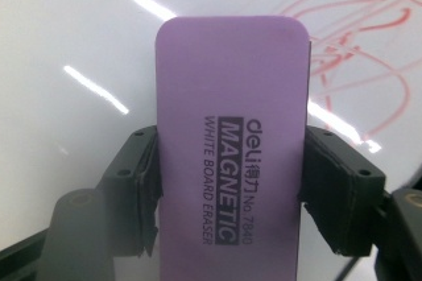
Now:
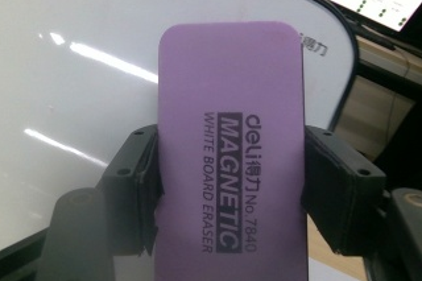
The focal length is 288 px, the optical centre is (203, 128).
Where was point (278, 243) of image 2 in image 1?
moved
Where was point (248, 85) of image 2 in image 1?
moved
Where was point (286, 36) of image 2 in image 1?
moved
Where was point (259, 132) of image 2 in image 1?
moved
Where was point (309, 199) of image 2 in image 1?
on the gripper
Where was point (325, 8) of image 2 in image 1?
out of view
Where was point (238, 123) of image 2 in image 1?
moved
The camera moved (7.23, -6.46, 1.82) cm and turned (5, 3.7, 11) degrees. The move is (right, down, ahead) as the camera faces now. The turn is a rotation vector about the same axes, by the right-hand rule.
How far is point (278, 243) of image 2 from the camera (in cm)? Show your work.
In image 1: it moved, so can't triangulate
Estimated depth ≈ 8.7 cm
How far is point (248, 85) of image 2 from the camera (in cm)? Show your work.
In image 1: it moved, so can't triangulate
Estimated depth ≈ 8.7 cm
